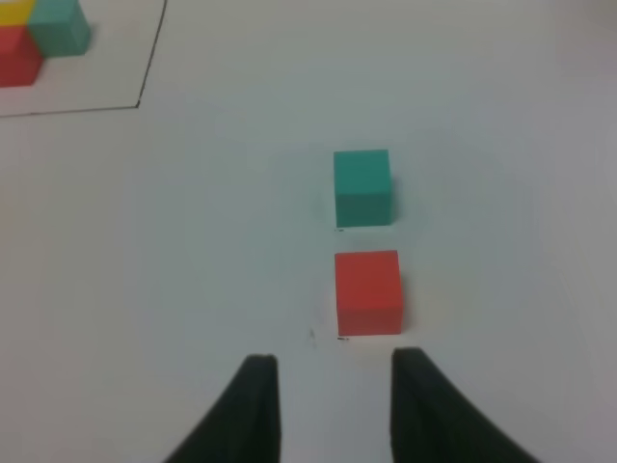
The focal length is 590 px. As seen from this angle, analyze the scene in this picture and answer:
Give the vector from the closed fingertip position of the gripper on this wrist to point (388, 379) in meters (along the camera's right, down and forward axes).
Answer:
(0.045, 0.060, 0.239)

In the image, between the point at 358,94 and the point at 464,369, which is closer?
the point at 464,369

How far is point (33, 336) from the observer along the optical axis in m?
0.390

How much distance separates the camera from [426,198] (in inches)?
17.37

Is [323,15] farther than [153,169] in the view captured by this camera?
Yes

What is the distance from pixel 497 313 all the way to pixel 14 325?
0.318m

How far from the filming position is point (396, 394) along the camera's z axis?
0.108 m

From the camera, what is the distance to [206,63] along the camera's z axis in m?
0.550

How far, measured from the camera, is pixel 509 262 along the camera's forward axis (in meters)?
0.404

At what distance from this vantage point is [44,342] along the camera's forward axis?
38.7cm

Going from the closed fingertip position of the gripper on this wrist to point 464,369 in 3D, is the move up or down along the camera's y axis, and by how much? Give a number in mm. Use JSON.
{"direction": "down", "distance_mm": 54}

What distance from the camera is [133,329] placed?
1.275 ft

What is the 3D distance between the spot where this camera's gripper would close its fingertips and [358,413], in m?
0.242

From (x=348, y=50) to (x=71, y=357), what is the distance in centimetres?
35.6

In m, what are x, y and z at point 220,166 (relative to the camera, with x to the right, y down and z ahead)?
(-0.073, -0.053, 0.472)

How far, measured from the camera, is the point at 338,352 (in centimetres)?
37.1

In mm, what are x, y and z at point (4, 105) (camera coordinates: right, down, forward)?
(-273, -113, 528)

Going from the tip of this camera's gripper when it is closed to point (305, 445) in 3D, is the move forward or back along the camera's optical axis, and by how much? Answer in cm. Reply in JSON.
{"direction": "forward", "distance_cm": 21.9}

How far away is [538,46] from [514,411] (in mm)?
345

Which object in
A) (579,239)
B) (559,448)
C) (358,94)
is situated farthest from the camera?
(358,94)

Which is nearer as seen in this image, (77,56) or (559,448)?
(559,448)

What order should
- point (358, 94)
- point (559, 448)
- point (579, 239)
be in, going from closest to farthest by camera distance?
1. point (559, 448)
2. point (579, 239)
3. point (358, 94)

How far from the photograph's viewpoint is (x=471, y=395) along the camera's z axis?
0.350m

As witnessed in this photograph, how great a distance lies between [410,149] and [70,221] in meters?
0.268

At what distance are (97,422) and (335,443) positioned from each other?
0.141 meters

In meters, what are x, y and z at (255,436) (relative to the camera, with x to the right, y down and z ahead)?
(-0.008, 0.030, 0.088)

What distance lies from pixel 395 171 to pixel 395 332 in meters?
0.140
